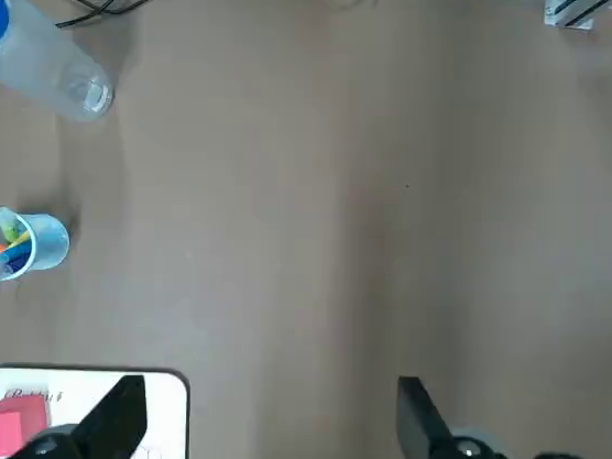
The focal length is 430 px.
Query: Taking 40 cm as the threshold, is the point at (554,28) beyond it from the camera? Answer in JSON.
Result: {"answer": true}
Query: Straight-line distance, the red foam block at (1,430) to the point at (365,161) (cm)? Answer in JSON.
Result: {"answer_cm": 63.7}
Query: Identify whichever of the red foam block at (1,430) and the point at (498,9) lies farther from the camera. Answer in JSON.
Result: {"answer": "point at (498,9)"}
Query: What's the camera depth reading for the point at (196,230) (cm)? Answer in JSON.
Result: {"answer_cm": 63.5}
